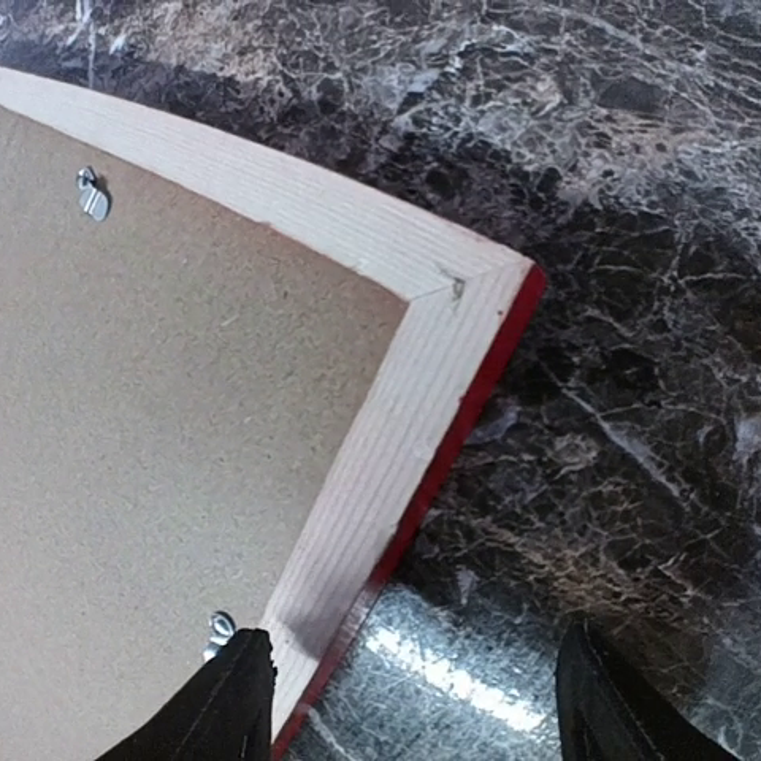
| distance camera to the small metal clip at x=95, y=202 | 13.6 centimetres |
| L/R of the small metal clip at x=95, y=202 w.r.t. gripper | Left |
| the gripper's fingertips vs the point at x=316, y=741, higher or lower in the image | Higher |
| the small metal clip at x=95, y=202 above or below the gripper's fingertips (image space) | Above |
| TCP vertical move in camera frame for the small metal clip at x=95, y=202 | Up |
